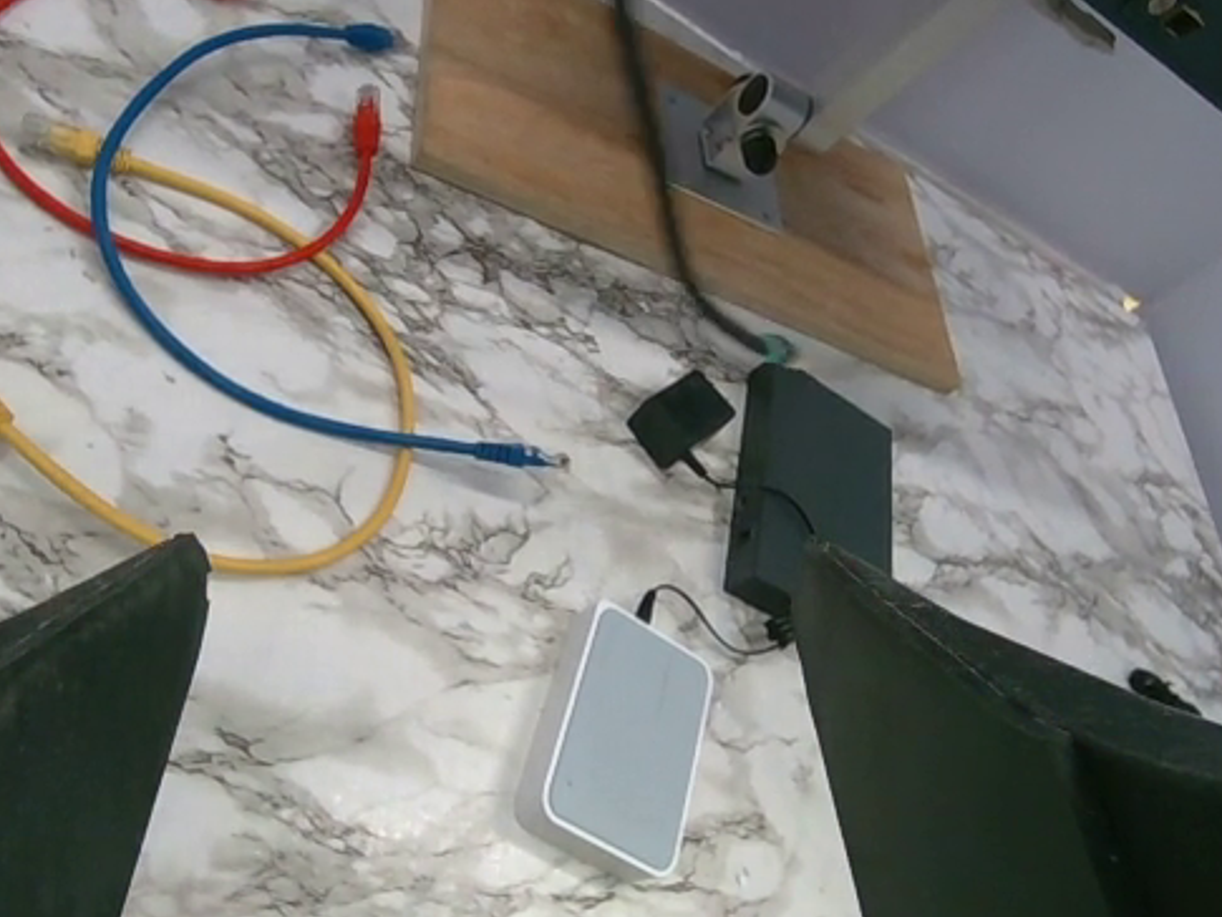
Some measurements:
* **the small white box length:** 10.4 cm
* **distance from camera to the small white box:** 40.4 cm
